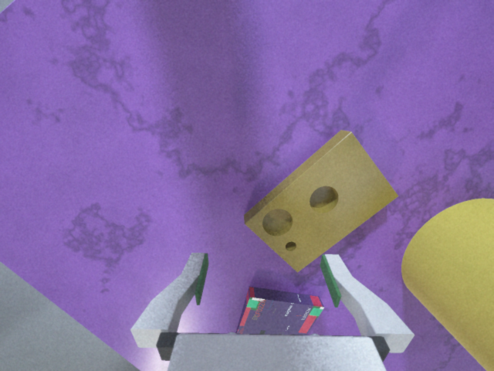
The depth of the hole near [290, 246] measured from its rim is 8 millimetres.
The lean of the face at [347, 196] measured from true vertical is 90°.
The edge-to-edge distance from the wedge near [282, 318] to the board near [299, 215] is 39 millimetres.
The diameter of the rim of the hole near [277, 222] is 25 millimetres.
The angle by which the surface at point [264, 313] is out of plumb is 82°.
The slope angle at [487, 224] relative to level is 89°.
